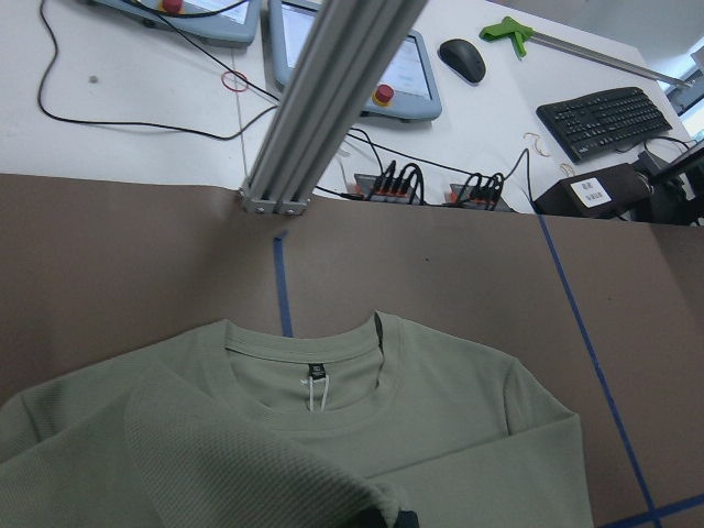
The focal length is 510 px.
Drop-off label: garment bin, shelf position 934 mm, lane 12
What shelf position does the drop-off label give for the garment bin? 934 mm
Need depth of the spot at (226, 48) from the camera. About 778 mm
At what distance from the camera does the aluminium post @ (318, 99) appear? About 418 mm
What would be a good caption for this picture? A green shirt lies on a brown work surface beside a cluttered white table of electronics.
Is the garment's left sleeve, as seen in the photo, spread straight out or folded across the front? Folded
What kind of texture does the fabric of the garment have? It has a fine, waffle-like knit texture.
